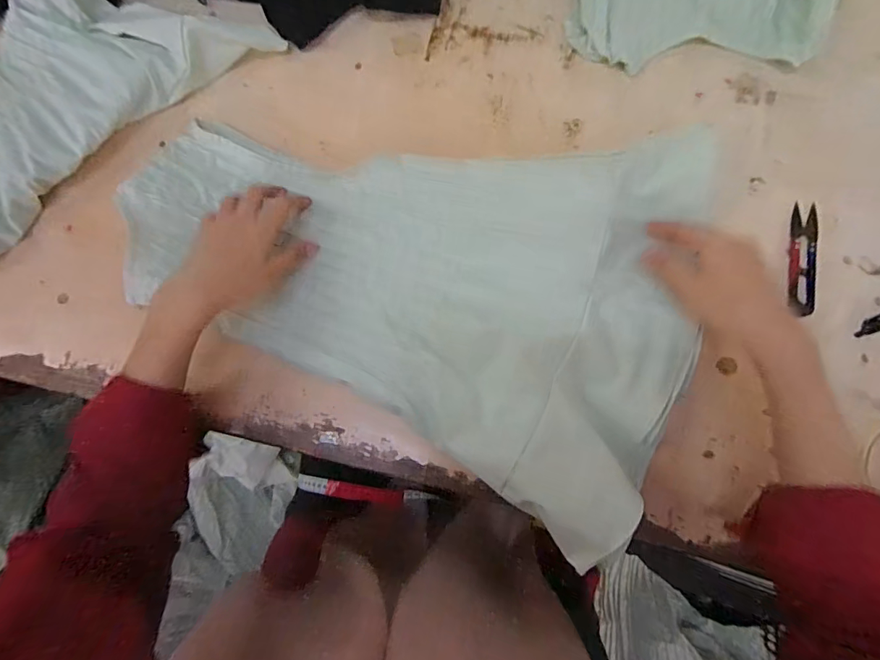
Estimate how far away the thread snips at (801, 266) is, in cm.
43.1
